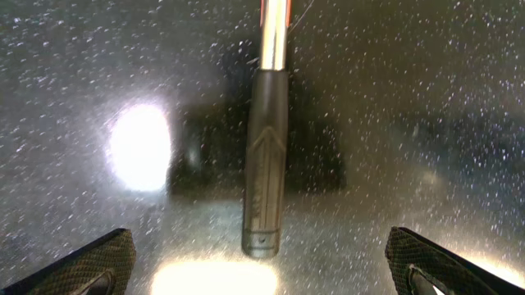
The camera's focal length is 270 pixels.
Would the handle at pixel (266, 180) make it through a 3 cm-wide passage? yes
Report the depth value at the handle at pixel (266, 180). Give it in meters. 0.109 m
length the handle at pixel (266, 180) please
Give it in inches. 3.1 in
